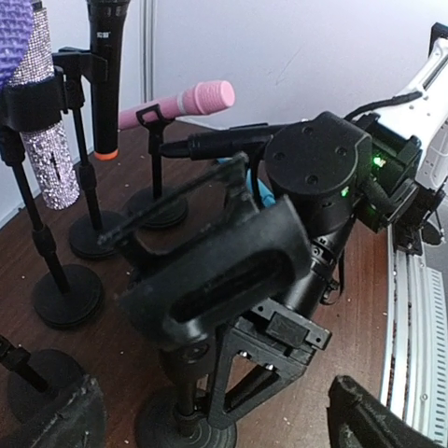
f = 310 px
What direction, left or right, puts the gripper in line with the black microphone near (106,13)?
Left.
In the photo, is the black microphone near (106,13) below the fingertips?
No.
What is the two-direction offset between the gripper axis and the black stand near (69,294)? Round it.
Left: 8 inches, down: 6 inches.
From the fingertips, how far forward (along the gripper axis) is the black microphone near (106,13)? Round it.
Approx. 10 inches.
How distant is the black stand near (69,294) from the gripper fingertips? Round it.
Approx. 15 inches.
